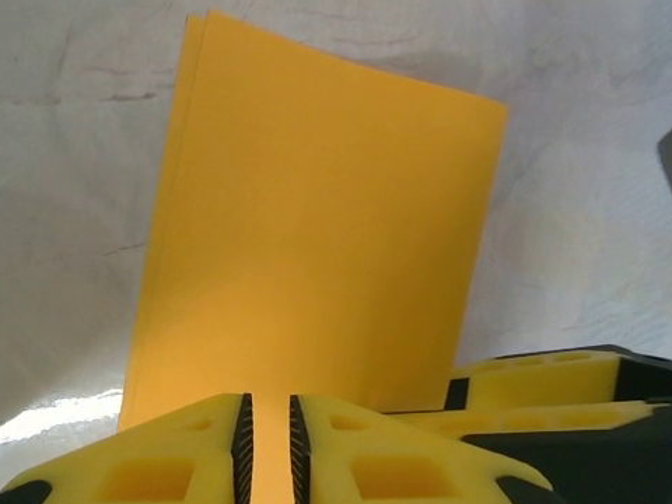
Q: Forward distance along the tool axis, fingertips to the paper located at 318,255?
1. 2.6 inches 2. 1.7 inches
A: 2.
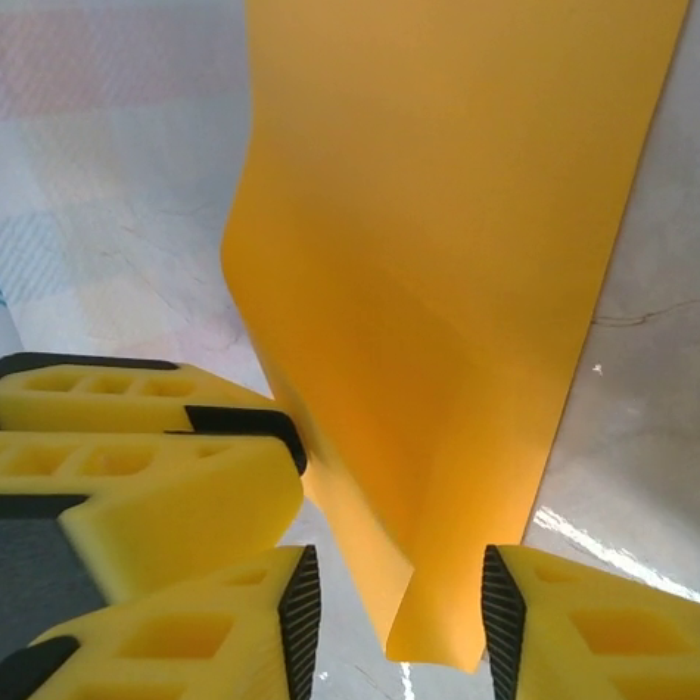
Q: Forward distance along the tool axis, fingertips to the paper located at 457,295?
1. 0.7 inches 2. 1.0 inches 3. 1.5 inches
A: 3.
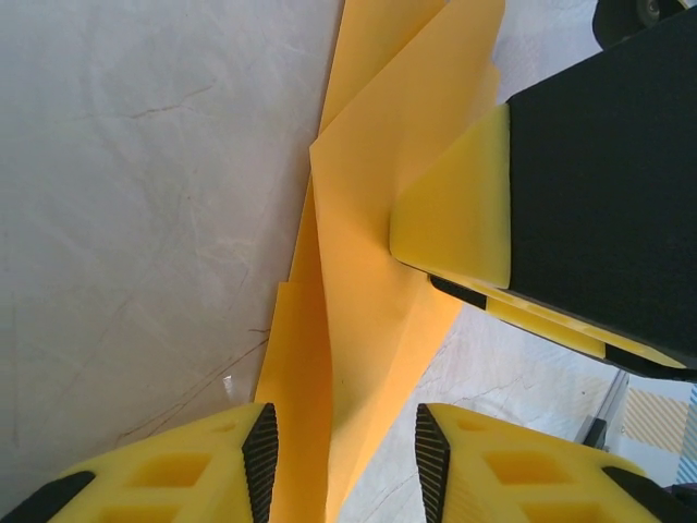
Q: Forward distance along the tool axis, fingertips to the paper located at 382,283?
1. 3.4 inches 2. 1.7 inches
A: 2.
